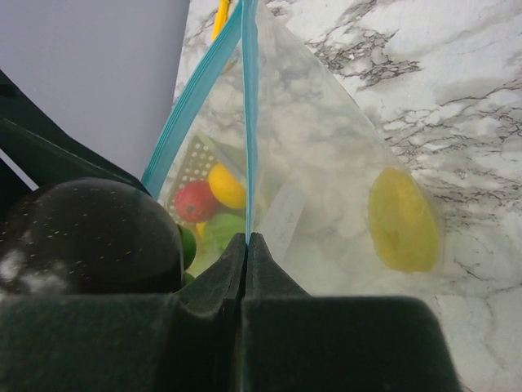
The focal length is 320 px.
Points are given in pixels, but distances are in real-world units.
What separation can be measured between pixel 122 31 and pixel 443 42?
63.6 centimetres

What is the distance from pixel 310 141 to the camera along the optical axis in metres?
0.417

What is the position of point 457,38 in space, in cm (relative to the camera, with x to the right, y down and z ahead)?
(18.6, -15.3, 30.3)

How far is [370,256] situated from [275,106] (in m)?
0.238

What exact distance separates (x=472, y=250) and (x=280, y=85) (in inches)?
12.30

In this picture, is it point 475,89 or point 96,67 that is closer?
point 475,89

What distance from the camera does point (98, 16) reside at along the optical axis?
2.114 ft

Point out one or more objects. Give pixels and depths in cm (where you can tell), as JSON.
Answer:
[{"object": "yellow fruit", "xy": [401, 219], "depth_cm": 28.1}, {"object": "zipper", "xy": [247, 122]}]

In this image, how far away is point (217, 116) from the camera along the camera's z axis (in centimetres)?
59.1

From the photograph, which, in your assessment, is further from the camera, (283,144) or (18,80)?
(18,80)

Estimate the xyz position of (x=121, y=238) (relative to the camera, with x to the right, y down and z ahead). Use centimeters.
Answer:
(-4.3, 1.2, 9.6)

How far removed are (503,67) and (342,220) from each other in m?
0.209

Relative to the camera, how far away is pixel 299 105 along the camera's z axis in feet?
1.419

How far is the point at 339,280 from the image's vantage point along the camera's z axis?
1.235 feet

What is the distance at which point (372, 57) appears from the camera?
0.368 meters

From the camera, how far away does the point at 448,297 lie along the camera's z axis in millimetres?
292

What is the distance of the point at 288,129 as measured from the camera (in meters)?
0.435

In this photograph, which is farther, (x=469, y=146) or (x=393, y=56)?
(x=393, y=56)
